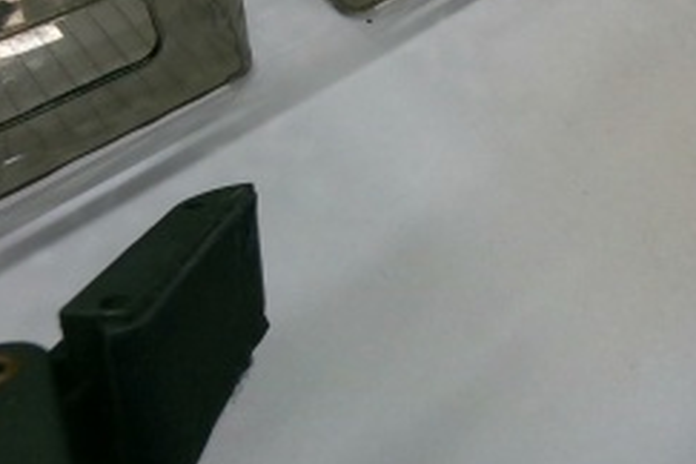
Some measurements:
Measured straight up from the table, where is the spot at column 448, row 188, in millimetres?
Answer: 0 mm
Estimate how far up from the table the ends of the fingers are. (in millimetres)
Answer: 97 mm
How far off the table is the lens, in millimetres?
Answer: 196 mm
